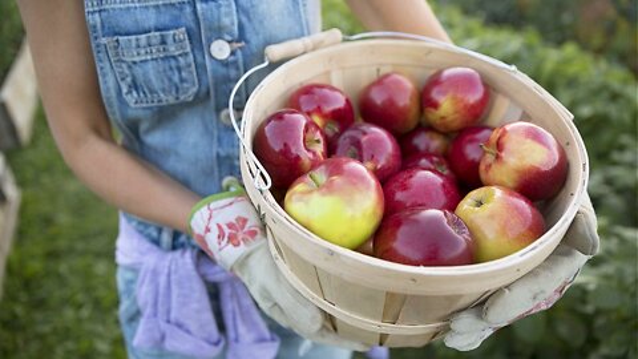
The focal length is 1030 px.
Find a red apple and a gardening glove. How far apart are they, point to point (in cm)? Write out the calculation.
Red apple: pixel (424, 238), depth ≈ 85.4 cm
Gardening glove: pixel (255, 262), depth ≈ 92.1 cm
Offset in the image plane ≈ 14.7 cm
Depth offset = 92.1 - 85.4 = 6.7 cm
Total distance = sqrt(offset in the image plane^2 + depth offset^2) = sqrt(14.7^2 + 6.7^2) = 16.2 cm
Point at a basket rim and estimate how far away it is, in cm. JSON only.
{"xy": [432, 270], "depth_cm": 78.5}
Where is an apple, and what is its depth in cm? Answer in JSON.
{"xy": [336, 201], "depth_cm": 86.9}
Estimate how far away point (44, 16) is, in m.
0.924
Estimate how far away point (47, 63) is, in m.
0.951
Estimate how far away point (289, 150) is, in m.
0.923
